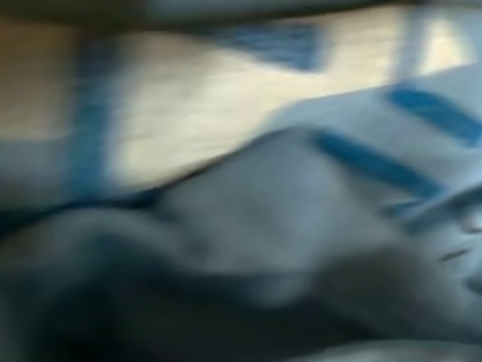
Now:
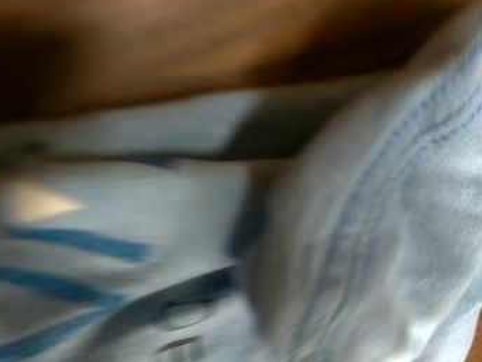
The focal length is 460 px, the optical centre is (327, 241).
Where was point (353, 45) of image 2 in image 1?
out of view
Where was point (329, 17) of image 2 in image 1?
out of view
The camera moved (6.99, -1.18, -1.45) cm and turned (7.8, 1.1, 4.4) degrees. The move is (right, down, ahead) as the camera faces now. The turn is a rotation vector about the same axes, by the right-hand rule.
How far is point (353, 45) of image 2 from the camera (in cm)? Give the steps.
Same point in image 1: out of view, so can't triangulate
Estimated depth ≈ 13.1 cm
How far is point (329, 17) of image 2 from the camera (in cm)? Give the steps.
Same point in image 1: out of view, so can't triangulate
Estimated depth ≈ 12.4 cm
